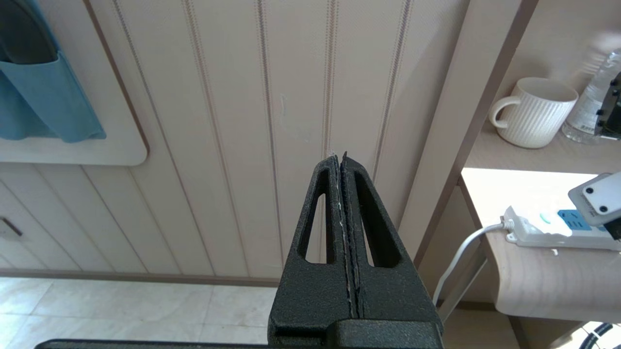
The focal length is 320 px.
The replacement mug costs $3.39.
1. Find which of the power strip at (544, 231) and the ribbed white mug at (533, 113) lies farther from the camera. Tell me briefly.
The ribbed white mug is further.
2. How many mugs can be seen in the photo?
One
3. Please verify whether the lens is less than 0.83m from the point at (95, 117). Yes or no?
yes
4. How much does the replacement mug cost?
$3.39
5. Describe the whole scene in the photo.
A robot gripper with two fingers points towards a pale panelled surface with vertical grooves, above a light tiled floor. On the right, a wooden surface holds a mug, a clear bottle and a power strip with a cable. On the left, part of a pale board with blue fabric on it is visible.
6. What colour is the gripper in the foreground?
Black
